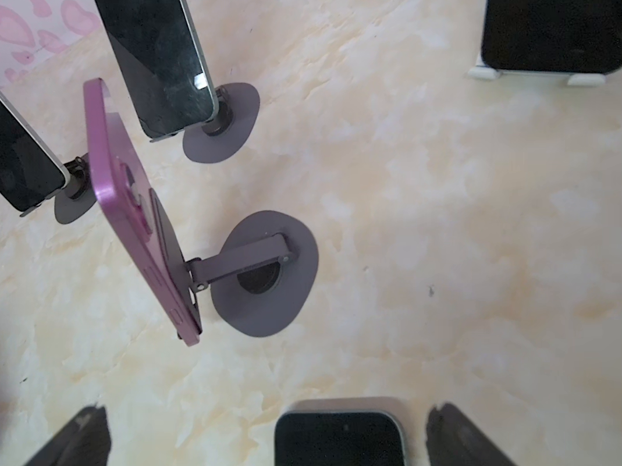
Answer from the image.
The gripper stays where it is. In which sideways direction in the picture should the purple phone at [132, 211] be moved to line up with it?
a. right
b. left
a
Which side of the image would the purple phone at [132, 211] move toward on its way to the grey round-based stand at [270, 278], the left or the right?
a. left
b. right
b
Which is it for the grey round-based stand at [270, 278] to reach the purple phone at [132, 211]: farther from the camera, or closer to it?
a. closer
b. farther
a
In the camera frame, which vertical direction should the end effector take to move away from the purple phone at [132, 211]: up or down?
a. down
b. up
a
